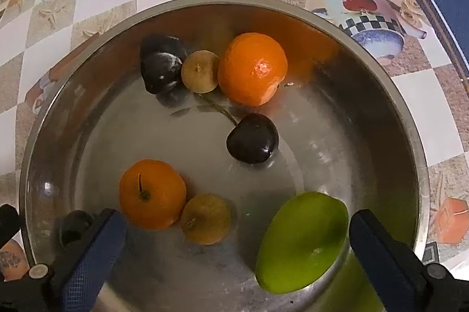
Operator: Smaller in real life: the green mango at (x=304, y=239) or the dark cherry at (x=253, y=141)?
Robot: The dark cherry
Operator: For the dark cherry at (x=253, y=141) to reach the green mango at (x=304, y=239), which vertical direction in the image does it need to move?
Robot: Down
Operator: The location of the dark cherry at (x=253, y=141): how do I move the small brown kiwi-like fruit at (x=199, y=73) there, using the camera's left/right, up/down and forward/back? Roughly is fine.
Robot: Right 3 cm, down 4 cm and back 1 cm
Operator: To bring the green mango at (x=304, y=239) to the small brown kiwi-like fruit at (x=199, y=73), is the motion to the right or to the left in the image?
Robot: Left
